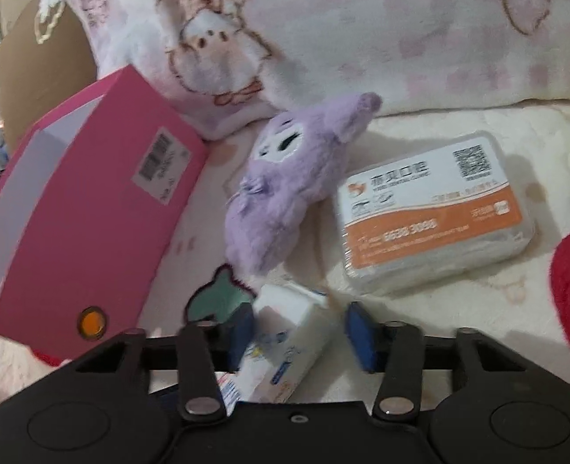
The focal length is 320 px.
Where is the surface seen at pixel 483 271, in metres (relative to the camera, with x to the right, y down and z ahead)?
(0.093, 0.018, 0.134)

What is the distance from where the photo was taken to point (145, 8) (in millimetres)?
219

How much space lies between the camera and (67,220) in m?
0.172

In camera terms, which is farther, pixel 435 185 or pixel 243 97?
pixel 243 97

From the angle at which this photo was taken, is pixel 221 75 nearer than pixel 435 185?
No

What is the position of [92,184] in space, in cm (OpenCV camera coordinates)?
(-12.5, -3.1, 18.5)

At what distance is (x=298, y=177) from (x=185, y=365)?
0.357 feet

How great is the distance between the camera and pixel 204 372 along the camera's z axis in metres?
0.070

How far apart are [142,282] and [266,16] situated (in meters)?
0.210

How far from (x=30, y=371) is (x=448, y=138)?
447 millimetres

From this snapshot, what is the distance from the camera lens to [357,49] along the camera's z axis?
0.180 m

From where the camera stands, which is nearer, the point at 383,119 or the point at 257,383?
the point at 257,383

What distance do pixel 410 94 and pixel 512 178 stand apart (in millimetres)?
93

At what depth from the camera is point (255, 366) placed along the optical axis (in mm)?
138

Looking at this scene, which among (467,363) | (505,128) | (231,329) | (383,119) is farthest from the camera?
(383,119)

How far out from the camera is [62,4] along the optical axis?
12.10 inches

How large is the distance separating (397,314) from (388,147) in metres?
0.102

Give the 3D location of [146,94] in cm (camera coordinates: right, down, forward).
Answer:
(-10.2, -10.0, 21.0)

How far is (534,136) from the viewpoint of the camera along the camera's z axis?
14.5cm

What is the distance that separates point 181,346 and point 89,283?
14.7 centimetres

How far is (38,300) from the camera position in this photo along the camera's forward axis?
0.157m

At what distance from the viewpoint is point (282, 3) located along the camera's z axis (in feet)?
0.595

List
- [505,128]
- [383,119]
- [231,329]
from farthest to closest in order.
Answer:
[383,119]
[505,128]
[231,329]
